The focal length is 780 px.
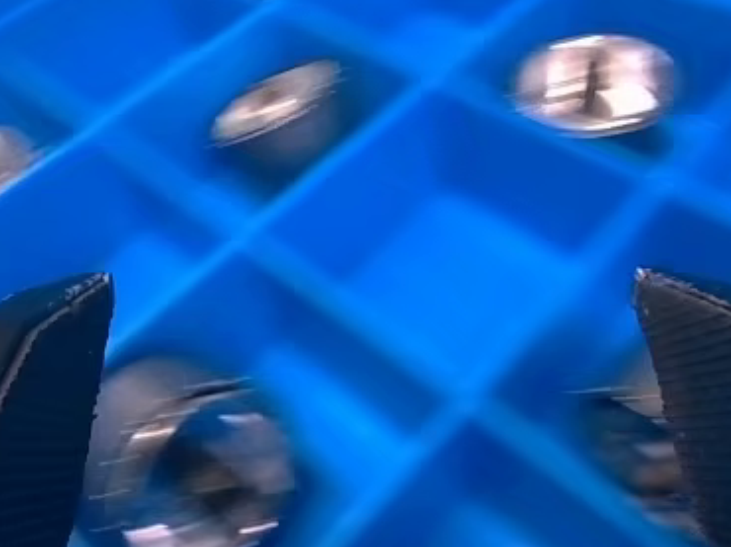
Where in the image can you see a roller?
(188, 465)

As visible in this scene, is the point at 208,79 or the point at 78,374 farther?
the point at 208,79

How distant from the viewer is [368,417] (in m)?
0.153

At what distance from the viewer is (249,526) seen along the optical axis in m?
0.129

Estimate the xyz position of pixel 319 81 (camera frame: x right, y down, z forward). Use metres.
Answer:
(-0.011, -0.044, 0.178)

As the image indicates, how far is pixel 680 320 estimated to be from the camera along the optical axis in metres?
0.098

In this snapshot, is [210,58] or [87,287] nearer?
[87,287]

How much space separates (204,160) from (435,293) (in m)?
0.062

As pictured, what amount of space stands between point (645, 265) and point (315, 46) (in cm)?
8.9

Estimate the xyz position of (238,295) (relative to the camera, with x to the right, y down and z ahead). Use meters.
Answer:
(-0.024, 0.004, 0.146)

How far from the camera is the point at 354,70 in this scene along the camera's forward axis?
17.9cm

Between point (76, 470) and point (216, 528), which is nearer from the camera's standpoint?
point (76, 470)

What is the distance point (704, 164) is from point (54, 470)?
126 mm

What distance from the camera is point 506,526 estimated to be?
0.137 m

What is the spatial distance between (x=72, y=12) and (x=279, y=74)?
0.056 metres

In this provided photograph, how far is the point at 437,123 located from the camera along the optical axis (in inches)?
6.78

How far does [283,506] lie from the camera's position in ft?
0.460

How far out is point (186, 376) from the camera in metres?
0.137
